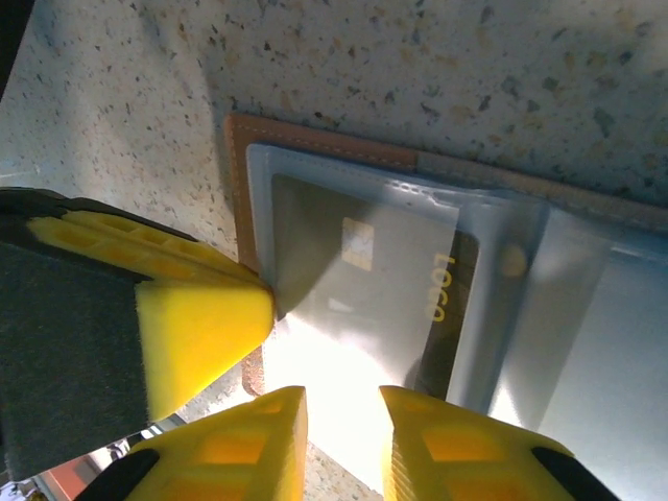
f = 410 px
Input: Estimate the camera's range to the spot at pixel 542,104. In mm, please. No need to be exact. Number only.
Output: 66
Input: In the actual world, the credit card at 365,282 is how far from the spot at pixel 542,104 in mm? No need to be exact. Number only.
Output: 48
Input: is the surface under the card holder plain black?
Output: no, it's pale and speckled
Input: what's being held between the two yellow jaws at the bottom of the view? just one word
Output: nothing
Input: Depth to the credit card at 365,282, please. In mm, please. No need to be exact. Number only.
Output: 92
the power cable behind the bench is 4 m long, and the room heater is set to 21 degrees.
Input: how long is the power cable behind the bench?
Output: 4 m long
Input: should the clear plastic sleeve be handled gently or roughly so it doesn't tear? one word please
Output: gently
